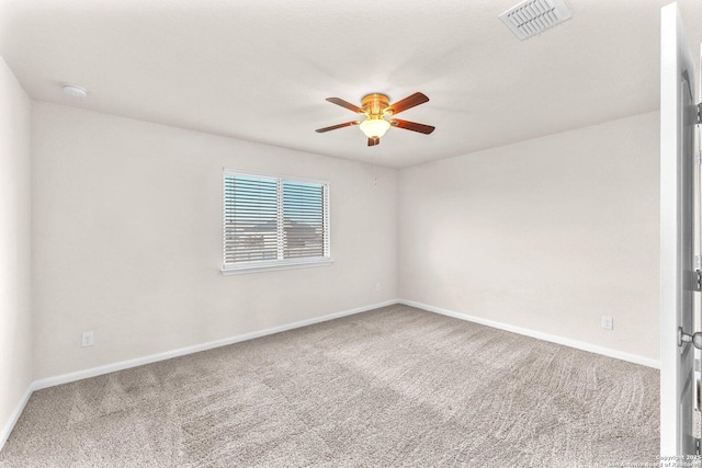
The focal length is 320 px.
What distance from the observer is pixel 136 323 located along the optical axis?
10.2 feet

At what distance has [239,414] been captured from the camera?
2287mm

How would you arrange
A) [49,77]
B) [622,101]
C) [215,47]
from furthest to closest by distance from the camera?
[622,101], [49,77], [215,47]

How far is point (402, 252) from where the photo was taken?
5551 millimetres

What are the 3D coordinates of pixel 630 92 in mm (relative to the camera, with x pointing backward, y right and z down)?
(-2570, 2224, -1127)

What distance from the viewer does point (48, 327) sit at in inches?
106

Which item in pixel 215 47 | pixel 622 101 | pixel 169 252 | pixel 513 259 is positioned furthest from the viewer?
pixel 513 259

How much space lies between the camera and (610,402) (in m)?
2.40

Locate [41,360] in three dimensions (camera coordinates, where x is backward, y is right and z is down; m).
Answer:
(-2.66, -2.56, 1.04)

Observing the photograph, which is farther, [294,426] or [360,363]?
[360,363]

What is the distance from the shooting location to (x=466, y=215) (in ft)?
15.0

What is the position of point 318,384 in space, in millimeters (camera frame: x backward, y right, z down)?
(-2746, -275, 1279)

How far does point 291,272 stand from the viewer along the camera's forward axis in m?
4.25

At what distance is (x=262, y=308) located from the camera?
398 centimetres

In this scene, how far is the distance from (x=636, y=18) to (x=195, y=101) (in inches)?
116

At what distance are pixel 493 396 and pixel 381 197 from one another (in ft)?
11.3

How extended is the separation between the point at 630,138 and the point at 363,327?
353 centimetres

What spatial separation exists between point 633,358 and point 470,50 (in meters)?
3.30

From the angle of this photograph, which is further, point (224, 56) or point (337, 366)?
point (337, 366)

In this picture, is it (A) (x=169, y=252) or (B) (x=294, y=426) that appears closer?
(B) (x=294, y=426)

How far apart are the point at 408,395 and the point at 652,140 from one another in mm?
3216

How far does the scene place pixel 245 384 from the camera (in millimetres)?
2744

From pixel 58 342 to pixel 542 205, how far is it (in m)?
5.00
